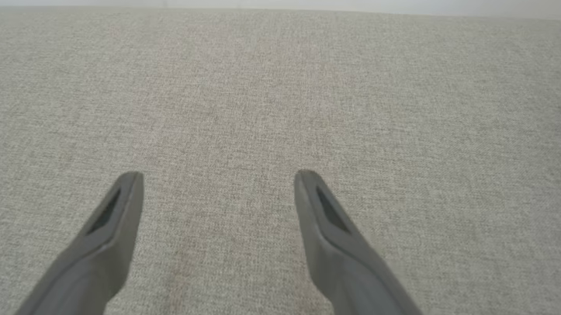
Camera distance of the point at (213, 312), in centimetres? 14.1 cm
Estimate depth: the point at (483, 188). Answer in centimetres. 18.6 cm
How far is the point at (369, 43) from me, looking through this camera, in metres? 0.273 m
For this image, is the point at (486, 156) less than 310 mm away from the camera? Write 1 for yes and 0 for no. 1
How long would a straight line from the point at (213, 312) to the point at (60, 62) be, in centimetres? 20.0 cm
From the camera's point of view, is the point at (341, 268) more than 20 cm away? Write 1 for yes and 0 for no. 0
